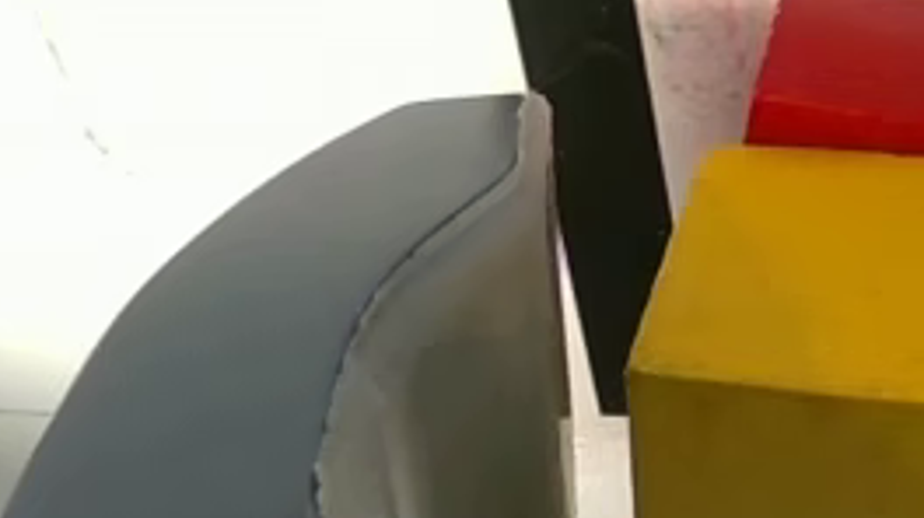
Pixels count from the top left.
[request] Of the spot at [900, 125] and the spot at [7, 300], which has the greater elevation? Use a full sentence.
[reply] Of the spot at [900, 125] and the spot at [7, 300], the spot at [900, 125] is higher.
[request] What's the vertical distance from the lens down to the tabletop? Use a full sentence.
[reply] The lens's height over the tabletop is 0.170 metres.
